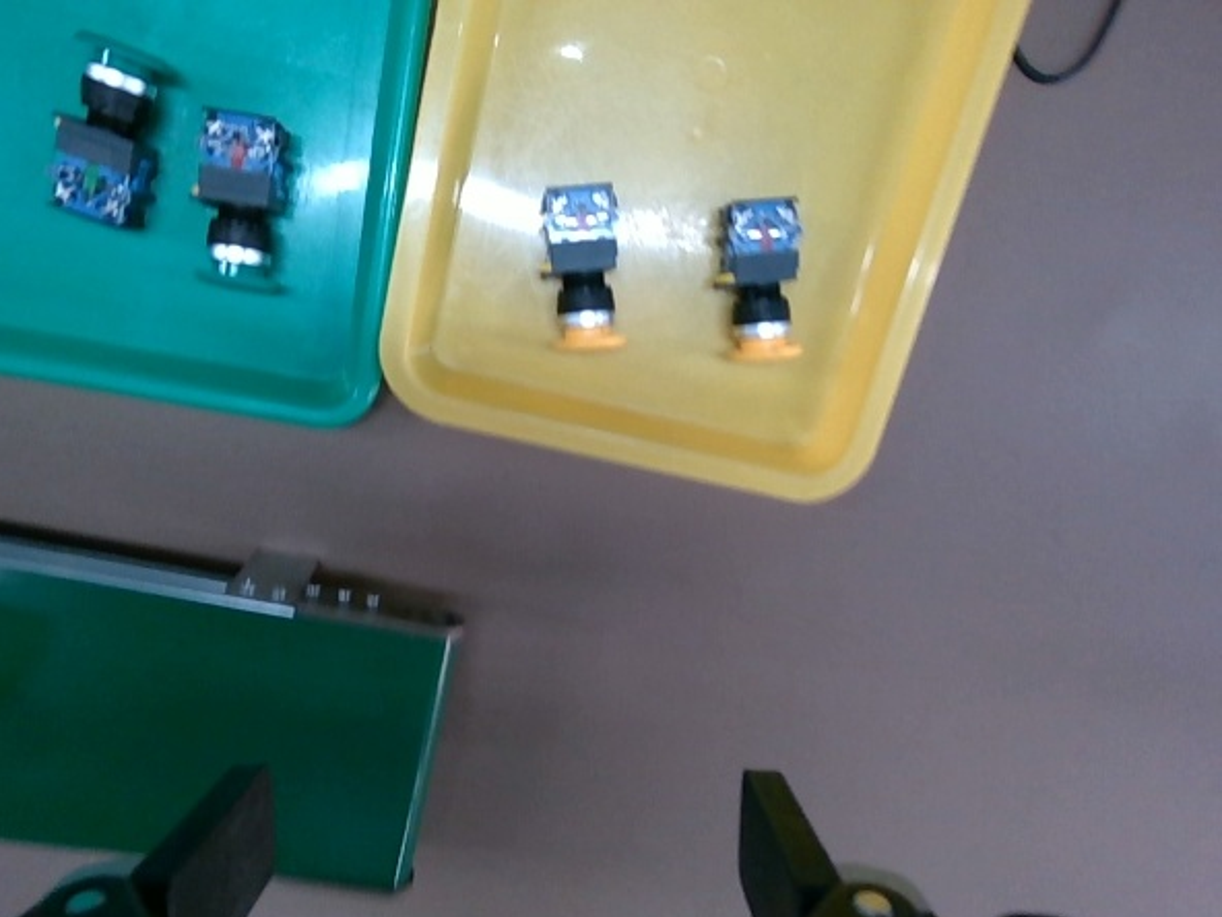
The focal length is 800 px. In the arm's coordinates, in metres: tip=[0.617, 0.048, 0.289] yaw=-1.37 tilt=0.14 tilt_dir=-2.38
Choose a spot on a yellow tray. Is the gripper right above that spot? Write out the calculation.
Yellow tray: pixel (843, 104)
Spot straight below the gripper: (502, 486)
Error right in the image ≈ 0.178 m
Error up in the image ≈ 0.196 m
Image right, in the arm's axes = (cos(yaw), sin(yaw)) = (cos(-1.37), sin(-1.37)) = (0.199, -0.980)
Image up, in the arm's axes = (-sin(yaw), cos(yaw)) = (0.980, 0.199)
Move = error right × image right + error up × image up = 0.178 × (0.199, -0.980) + 0.196 × (0.980, 0.199) = (0.228, -0.135) m
New position = tip + move = (0.617, 0.048) + (0.228, -0.135) = (0.845, -0.087) m
Distance to move = √(0.228² + (-0.135)²) = 0.265 m
Lined up (within 0.02 m)? 0.265 ≥ 0.02, so no
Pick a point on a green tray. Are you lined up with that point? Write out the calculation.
Green tray: pixel (122, 680)
Spot straight below the gripper: (502, 486)
Error right in the image ≈ -0.185 m
Error up in the image ≈ -0.076 m
Image right, in the arm's axes = (cos(yaw), sin(yaw)) = (cos(-1.37), sin(-1.37)) = (0.199, -0.980)
Image up, in the arm's axes = (-sin(yaw), cos(yaw)) = (0.980, 0.199)
Move = error right × image right + error up × image up = -0.185 × (0.199, -0.980) + (-0.076) × (0.980, 0.199) = (-0.111, 0.166) m
New position = tip + move = (0.617, 0.048) + (-0.111, 0.166) = (0.506, 0.214) m
Distance to move = √((-0.111)² + 0.166²) = 0.200 m
Lined up (within 0.02 m)? 0.200 ≥ 0.02, so no
